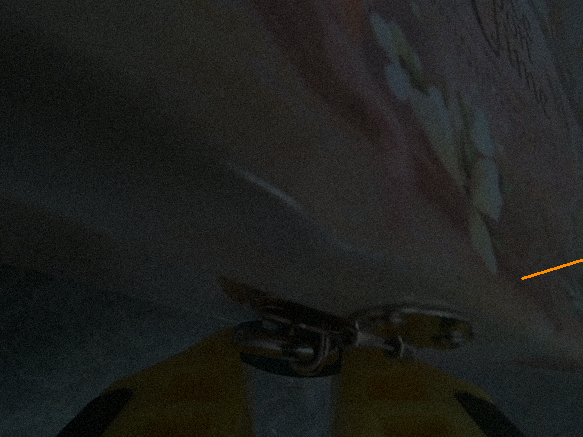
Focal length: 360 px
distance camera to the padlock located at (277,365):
78 mm
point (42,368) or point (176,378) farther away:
point (42,368)
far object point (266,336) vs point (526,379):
point (526,379)
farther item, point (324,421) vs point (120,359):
point (324,421)
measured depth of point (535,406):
349 mm
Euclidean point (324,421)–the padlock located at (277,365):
124 mm
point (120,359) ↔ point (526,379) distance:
376 mm
